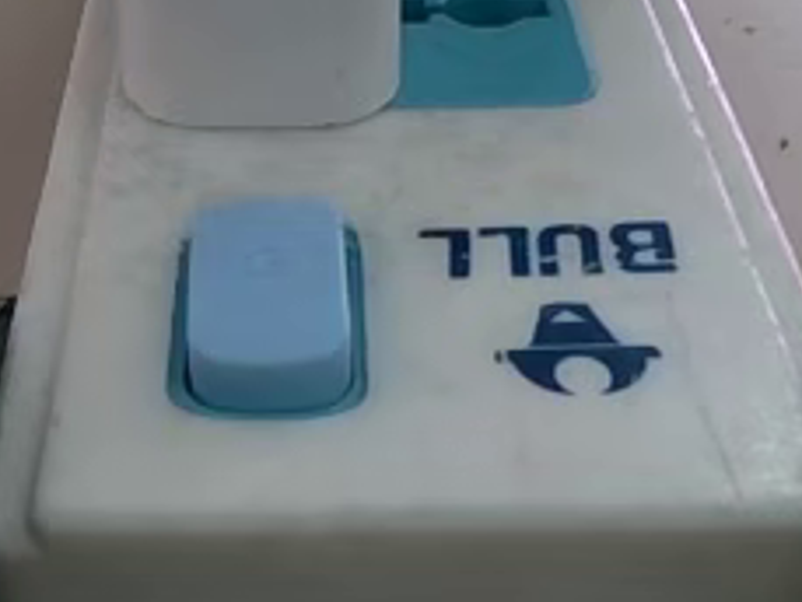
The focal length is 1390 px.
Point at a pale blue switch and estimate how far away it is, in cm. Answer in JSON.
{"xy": [267, 316], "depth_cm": 9.0}
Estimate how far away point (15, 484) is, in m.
0.085
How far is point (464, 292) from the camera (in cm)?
9.7
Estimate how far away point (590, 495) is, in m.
0.082
